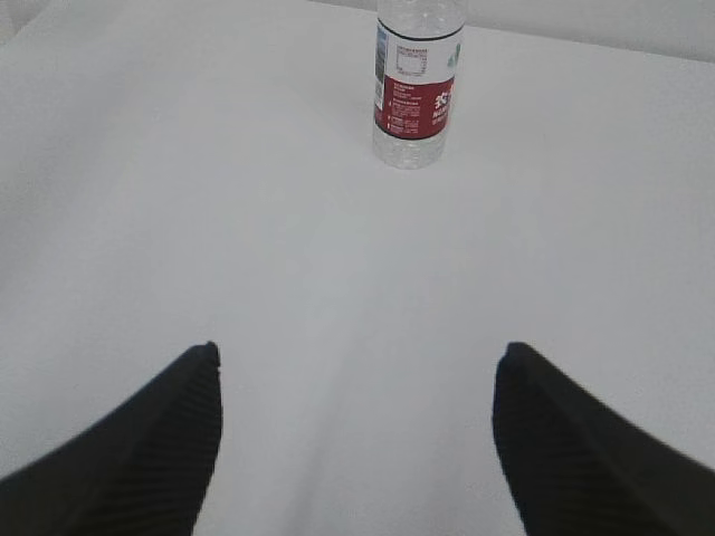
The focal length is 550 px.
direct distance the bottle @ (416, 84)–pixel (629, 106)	24.6 centimetres
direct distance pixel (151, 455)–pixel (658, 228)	44.0 centimetres
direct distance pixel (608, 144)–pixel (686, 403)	24.2 centimetres
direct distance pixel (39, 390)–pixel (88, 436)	31.5 centimetres
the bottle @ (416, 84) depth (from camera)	40.8 centimetres
